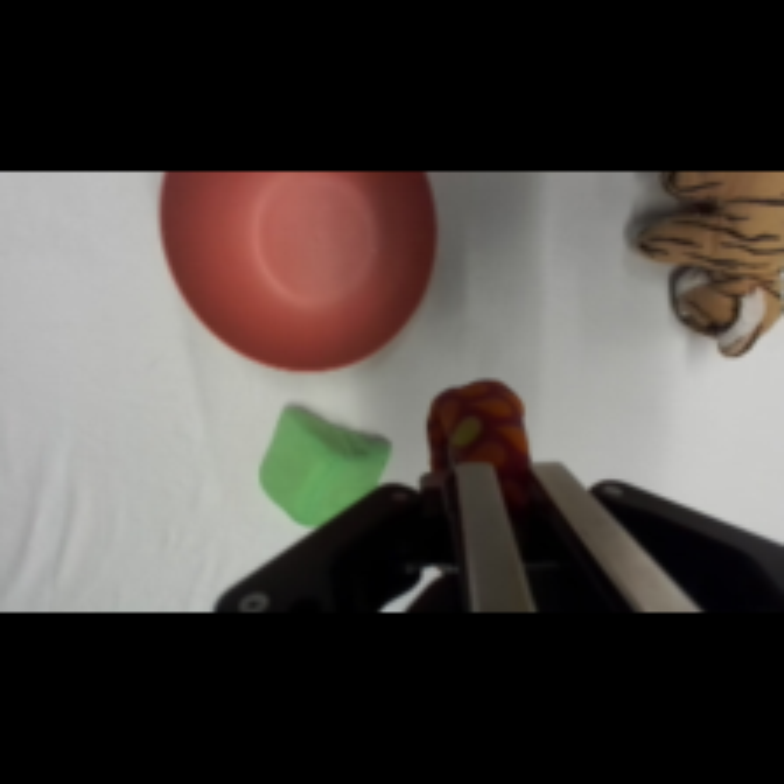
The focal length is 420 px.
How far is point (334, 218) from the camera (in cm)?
31.0
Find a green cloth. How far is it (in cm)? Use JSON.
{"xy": [313, 470], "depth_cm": 32.3}
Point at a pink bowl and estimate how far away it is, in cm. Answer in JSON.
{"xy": [295, 271], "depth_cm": 32.2}
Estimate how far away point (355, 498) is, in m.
0.36
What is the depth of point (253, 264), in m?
0.32
